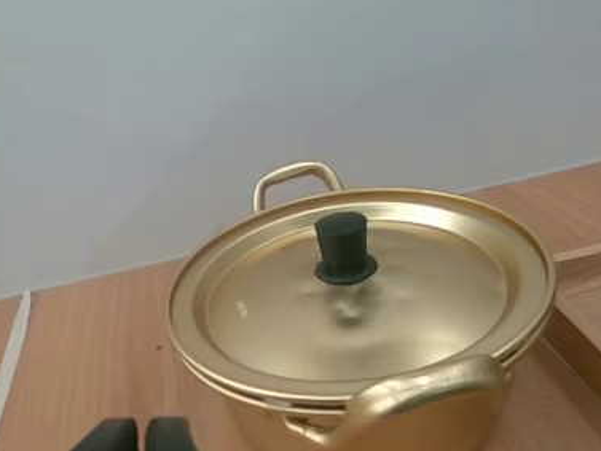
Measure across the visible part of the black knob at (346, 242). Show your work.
Real size: about 3.1 cm
Endpoints: (346, 212), (346, 284)
Size in the image = 284 - 212 = 72 px
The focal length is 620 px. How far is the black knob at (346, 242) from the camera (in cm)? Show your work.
Distance from the camera = focal length * real size / size in the image = 620 * 3.1 / 72 = 26.7 cm
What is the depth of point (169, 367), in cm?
38.0
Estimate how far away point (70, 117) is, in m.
0.43
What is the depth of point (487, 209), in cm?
30.3
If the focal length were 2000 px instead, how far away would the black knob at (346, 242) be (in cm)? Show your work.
Distance from the camera = focal length * real size / size in the image = 2000 * 3.1 / 72 = 86.1 cm
